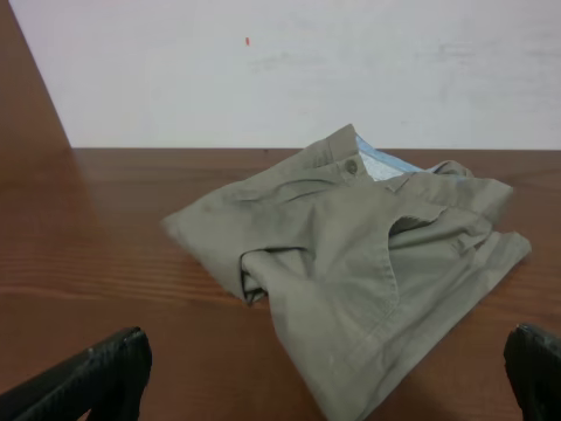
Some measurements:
[request] Can you see if the grey shorts near [355, 237] is left of the fingertips? Reply YES or NO.
[reply] NO
[request] How much approach distance remains between the fingertips and the grey shorts near [355, 237]?
[reply] It's 20.9 cm.
